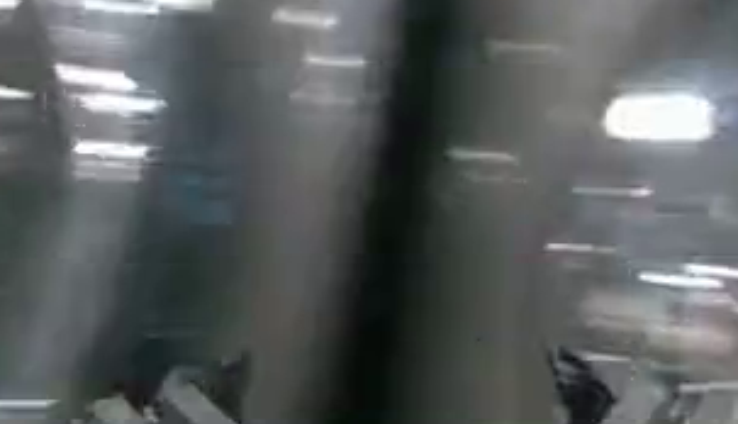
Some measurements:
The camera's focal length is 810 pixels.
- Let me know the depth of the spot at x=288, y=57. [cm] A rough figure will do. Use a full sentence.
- The spot at x=288, y=57 lies at roughly 49 cm from the camera.
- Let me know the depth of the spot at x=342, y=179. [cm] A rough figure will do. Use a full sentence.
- Measured from the camera, the spot at x=342, y=179 is 48 cm away.
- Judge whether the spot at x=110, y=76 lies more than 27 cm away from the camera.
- yes
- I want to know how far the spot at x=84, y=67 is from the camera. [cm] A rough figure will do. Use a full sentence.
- Seen from the camera, the spot at x=84, y=67 lies at a depth of 50 cm.
